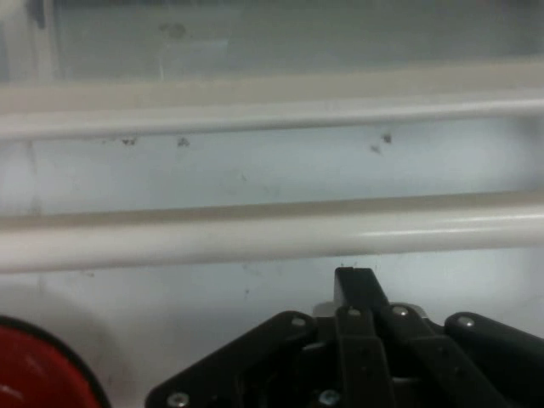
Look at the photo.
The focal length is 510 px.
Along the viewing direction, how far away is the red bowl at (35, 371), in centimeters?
It's 23.4 centimeters away.
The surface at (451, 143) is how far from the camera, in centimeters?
It's roughly 32.5 centimeters from the lens.
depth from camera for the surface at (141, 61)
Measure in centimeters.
Close to 36.1 centimeters.
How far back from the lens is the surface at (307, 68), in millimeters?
Around 355 millimeters.
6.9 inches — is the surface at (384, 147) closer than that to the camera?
No.
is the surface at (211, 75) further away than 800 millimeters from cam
No.
